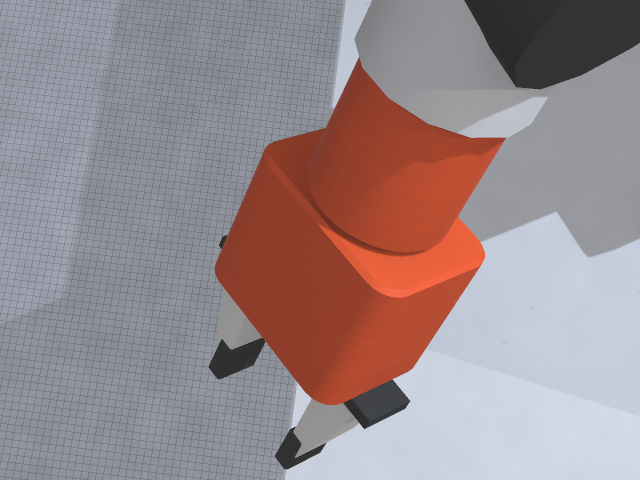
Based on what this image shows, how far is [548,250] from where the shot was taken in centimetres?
85.5

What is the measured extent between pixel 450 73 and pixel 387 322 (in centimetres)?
9.4

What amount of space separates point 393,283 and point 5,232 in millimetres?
1440

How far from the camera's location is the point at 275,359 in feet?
5.506

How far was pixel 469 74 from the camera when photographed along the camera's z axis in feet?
1.070

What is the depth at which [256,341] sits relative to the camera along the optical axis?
0.482 metres

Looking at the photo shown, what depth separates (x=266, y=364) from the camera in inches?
65.99

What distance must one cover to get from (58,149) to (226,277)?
4.563ft

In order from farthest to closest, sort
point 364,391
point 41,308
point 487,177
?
1. point 41,308
2. point 487,177
3. point 364,391

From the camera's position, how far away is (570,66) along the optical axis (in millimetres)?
327

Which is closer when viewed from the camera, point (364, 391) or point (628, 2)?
point (628, 2)

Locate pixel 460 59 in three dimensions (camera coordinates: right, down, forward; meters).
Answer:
(0.039, -0.050, 0.323)

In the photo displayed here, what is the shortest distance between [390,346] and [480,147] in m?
0.085

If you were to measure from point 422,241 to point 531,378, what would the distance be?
47.3 centimetres

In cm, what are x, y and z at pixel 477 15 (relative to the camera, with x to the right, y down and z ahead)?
(4.1, -5.9, 30.7)

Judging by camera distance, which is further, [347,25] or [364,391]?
[347,25]

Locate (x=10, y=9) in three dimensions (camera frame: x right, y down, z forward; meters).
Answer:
(-0.483, -0.360, 1.830)

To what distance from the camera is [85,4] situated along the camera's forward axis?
6.014ft

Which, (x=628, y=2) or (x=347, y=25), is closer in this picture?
(x=628, y=2)

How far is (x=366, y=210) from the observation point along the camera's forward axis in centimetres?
37.1

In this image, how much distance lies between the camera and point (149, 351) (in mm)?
1681

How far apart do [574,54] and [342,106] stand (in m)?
0.080

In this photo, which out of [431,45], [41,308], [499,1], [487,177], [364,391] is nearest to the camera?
[499,1]
